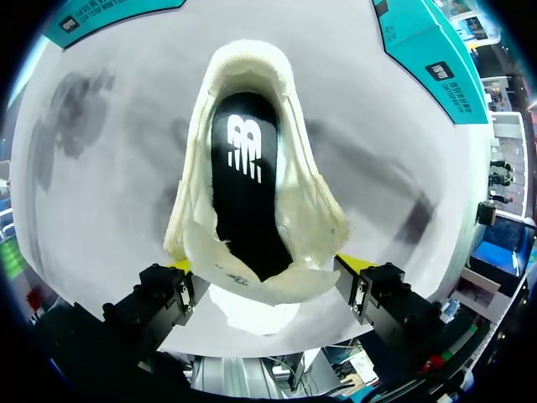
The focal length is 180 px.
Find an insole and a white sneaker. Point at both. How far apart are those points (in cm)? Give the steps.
Insole: at (245, 121), depth: about 14.2 cm
White sneaker: at (258, 220), depth: about 16.0 cm
Gap in the image plane: about 8.6 cm
Depth gap = 16.0 - 14.2 = 1.8 cm
Total distance = sqrt(gap in the image plane^2 + depth gap^2) = sqrt(8.6^2 + 1.8^2) = 8.8 cm
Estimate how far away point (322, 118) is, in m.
0.200
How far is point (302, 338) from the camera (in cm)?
25.4
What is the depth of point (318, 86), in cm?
19.3
